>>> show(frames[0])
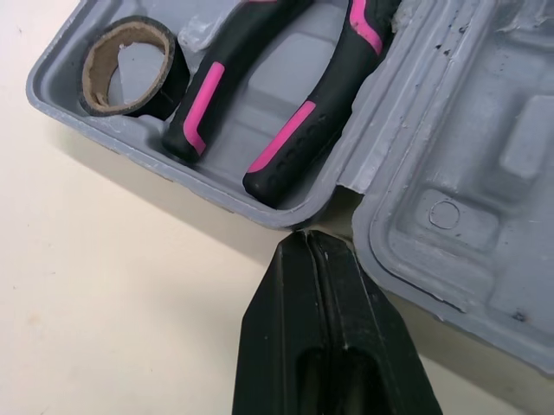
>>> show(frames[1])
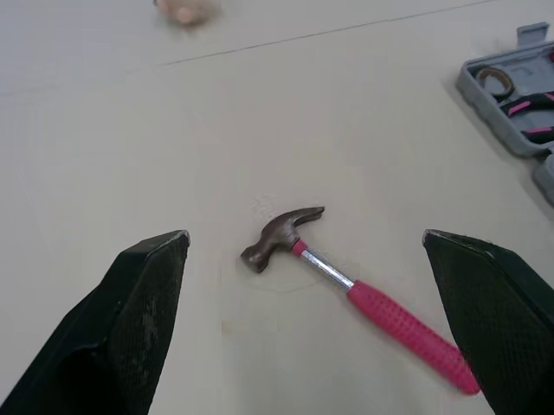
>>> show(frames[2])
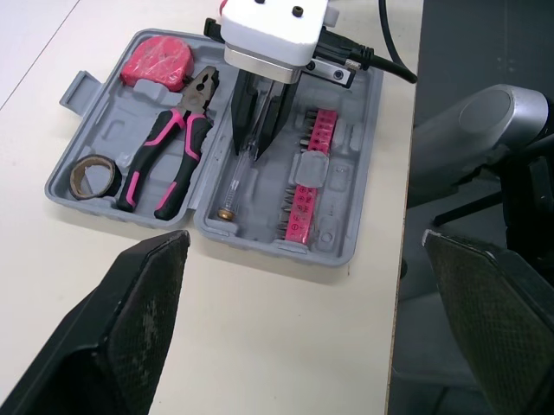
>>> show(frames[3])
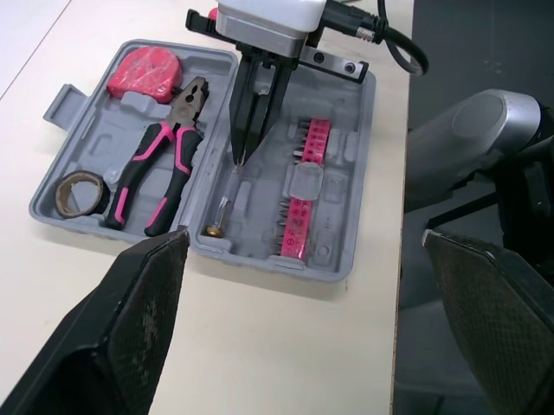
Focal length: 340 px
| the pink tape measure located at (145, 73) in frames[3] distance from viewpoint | 31.1 cm |
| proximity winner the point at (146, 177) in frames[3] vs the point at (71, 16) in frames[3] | The point at (146, 177) in frames[3] |
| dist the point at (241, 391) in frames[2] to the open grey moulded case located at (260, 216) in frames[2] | 12.1 cm |
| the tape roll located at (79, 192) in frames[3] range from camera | 27.1 cm |
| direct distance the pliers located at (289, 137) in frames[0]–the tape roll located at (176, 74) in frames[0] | 5.3 cm |
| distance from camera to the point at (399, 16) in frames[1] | 40.9 cm |
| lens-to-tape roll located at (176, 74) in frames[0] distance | 11.9 cm |
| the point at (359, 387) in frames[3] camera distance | 21.8 cm |
